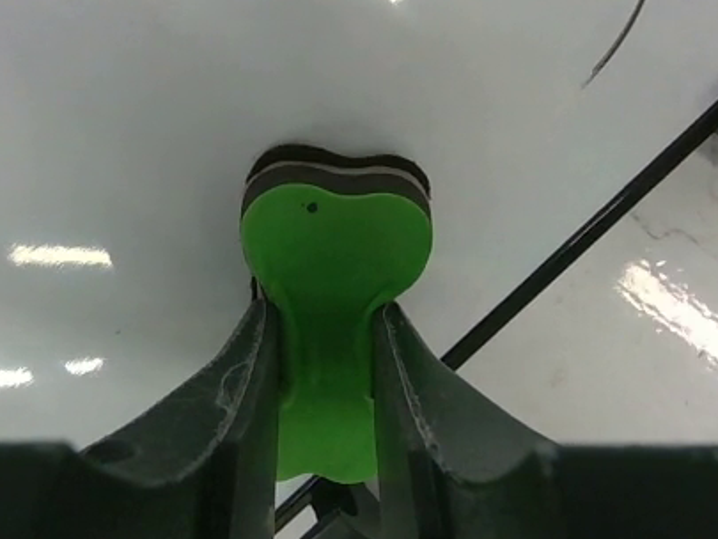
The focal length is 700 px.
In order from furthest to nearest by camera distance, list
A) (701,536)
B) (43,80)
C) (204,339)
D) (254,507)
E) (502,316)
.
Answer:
(502,316)
(204,339)
(43,80)
(254,507)
(701,536)

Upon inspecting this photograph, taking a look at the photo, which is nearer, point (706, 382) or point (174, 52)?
point (174, 52)

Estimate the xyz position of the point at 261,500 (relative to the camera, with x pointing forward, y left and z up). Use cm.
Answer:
(11.1, 1.5, -3.6)

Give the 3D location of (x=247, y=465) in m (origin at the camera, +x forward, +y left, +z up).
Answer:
(0.092, 0.015, -0.025)

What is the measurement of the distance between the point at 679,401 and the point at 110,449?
0.538ft

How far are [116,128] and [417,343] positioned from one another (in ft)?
0.25

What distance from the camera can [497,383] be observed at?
0.662 feet

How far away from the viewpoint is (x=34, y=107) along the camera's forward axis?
0.13 metres

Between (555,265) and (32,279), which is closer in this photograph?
(32,279)

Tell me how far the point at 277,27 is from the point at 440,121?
4.2 centimetres

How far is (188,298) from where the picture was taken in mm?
161

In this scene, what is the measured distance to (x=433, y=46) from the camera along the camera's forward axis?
14.1 centimetres

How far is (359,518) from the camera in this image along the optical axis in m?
0.18

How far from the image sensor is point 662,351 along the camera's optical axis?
0.629 feet

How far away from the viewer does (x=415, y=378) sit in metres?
0.10

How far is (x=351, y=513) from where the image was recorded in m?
0.18

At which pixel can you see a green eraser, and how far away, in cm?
(335, 263), 13.4 cm

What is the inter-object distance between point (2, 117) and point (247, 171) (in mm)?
50
